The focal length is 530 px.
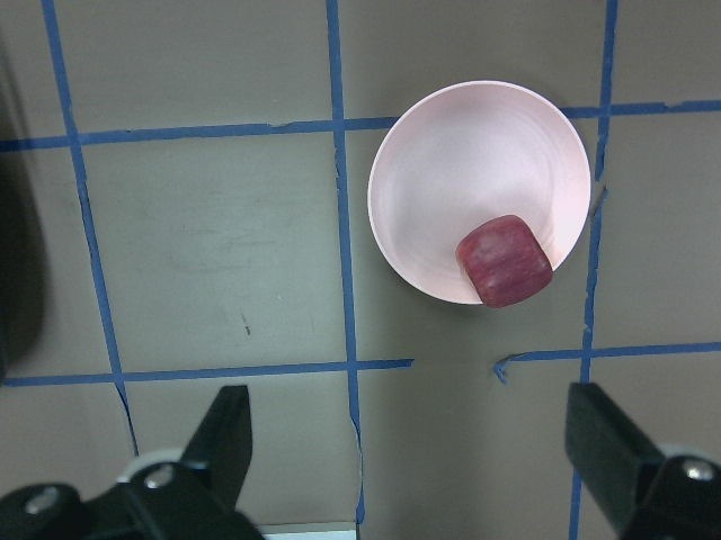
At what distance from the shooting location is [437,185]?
0.48 meters

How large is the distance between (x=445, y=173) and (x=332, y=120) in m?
0.11

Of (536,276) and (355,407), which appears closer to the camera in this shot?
(536,276)

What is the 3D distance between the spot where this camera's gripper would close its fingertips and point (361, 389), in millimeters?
394

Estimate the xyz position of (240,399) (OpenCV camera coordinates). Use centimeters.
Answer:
(-3.3, 3.3, 13.3)

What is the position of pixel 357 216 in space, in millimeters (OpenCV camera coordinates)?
(-11, -48, 494)

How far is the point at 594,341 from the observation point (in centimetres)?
53.3

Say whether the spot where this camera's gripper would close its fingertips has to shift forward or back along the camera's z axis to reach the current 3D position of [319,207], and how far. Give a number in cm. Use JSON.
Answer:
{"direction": "forward", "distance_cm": 33.2}

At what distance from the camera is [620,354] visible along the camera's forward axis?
0.54 meters

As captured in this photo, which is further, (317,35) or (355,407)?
(355,407)

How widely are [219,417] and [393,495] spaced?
0.51 metres

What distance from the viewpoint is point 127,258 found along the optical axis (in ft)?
1.64

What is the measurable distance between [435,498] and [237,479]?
0.51m

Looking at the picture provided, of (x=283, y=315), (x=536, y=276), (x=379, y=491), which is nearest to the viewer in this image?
(x=536, y=276)

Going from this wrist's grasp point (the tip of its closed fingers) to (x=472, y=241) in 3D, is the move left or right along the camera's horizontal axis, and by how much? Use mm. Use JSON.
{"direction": "right", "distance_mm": 76}

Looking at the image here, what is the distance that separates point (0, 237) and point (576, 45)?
0.55 metres

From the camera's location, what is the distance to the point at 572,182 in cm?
47.1

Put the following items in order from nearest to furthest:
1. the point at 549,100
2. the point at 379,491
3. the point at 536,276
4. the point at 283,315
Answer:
the point at 536,276 < the point at 549,100 < the point at 283,315 < the point at 379,491

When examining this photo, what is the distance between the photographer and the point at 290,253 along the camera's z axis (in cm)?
50.2

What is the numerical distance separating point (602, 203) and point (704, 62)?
0.15 metres

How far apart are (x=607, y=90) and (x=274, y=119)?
11.71 inches

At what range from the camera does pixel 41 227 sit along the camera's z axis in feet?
1.61

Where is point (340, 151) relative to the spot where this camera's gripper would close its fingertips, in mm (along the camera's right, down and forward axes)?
(-38, -144, 318)

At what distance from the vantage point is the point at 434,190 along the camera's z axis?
48.4 centimetres

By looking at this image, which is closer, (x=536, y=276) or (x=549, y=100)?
(x=536, y=276)

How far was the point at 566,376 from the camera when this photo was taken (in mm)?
543

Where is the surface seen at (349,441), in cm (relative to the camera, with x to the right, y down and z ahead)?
(-2.1, 18.4, 55.9)
